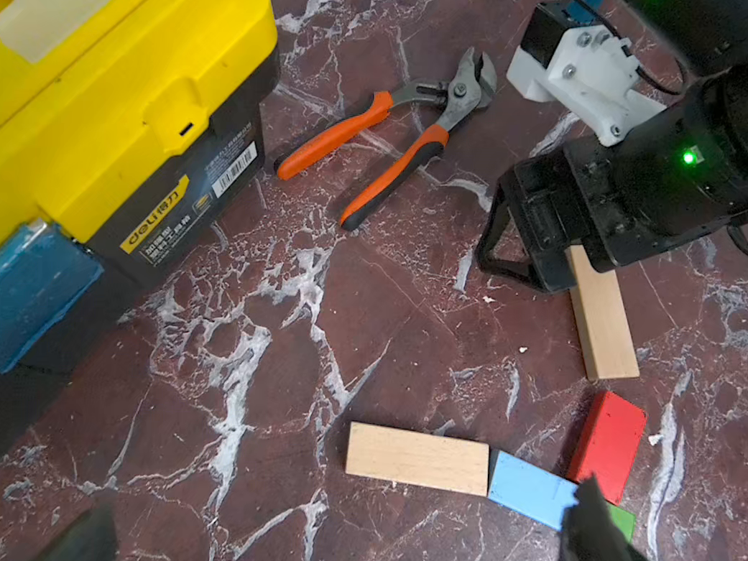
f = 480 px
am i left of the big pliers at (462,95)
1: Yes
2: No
1: Yes
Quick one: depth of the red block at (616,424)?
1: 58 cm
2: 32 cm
2: 32 cm
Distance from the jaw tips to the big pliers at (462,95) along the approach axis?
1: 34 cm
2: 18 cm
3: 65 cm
1: 34 cm
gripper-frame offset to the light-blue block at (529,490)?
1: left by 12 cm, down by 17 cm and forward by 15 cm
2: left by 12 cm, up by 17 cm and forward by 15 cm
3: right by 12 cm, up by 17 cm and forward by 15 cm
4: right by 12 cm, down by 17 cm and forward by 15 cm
4: right by 12 cm, down by 17 cm and forward by 15 cm
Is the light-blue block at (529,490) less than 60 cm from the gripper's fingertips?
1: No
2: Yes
2: Yes
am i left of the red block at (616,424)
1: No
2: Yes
2: Yes
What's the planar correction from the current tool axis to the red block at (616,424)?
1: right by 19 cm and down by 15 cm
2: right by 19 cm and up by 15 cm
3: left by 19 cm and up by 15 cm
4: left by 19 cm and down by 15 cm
1: right by 19 cm and down by 15 cm
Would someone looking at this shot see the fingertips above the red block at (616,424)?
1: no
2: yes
1: no
